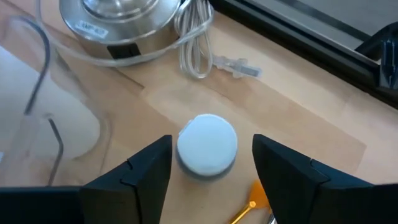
* **further back: the white-capped bottle @ <206, 144> or the point at <329, 102>:** the point at <329, 102>
* **the point at <206, 53> depth (from camera):** 20.7 cm
* **measured distance the point at <329, 102> to the white-capped bottle @ <206, 144>:** 17.8 cm
